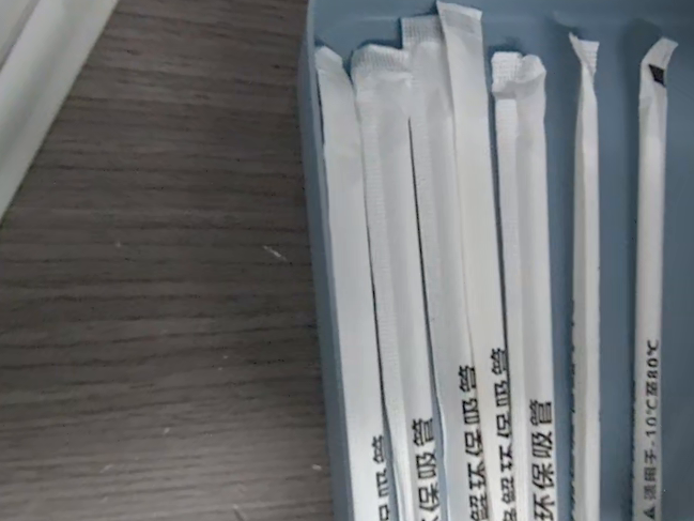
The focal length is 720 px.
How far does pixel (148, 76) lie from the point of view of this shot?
Close to 16.3 cm.
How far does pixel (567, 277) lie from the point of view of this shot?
Close to 18.7 cm.
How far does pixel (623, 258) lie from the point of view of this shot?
Close to 19.3 cm.
